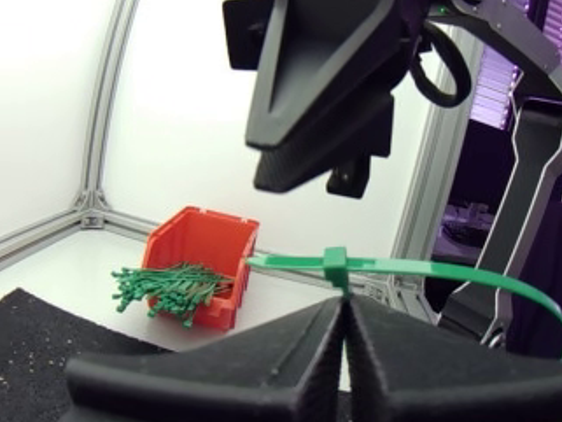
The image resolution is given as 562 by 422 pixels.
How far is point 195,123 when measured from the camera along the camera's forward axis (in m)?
0.815

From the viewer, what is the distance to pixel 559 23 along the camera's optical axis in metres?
2.082

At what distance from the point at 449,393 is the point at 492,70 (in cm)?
271.3

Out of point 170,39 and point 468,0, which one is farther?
point 170,39

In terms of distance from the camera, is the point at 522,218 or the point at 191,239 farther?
the point at 191,239

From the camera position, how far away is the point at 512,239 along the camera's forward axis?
15.08 inches

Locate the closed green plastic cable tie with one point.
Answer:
[335, 261]

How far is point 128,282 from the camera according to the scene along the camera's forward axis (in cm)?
46.4

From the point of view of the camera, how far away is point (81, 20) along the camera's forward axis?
65.8cm

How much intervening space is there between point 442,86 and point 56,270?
79.9 cm

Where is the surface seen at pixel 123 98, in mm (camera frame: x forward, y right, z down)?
(822, -361, -244)

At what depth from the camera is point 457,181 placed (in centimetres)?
175.7

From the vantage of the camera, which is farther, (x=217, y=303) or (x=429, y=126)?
(x=429, y=126)

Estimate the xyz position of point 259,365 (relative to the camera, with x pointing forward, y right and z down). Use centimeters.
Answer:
(5.2, -0.3, 2.1)

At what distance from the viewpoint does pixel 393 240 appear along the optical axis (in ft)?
2.696

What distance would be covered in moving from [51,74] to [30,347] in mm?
495

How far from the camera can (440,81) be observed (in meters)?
0.709

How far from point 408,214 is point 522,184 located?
391 mm
